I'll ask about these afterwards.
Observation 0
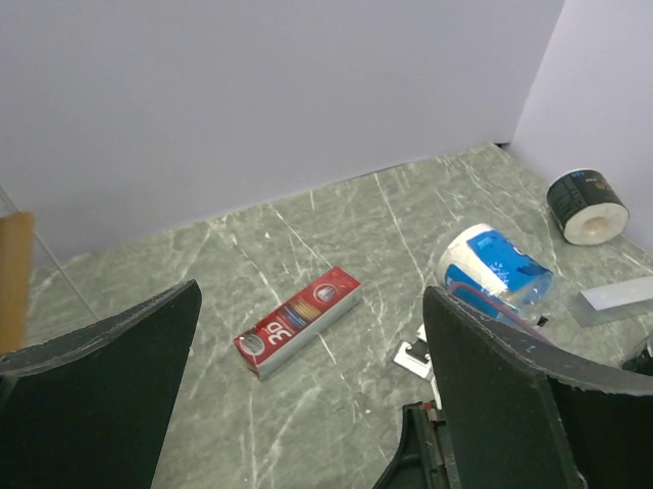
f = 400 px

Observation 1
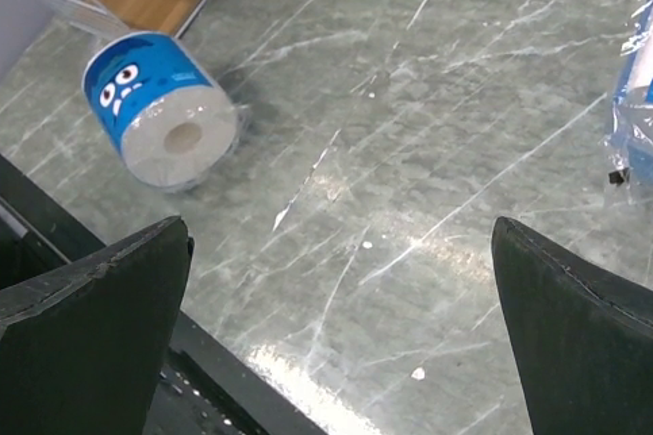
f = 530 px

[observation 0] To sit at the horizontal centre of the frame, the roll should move left.
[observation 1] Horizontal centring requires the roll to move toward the right.
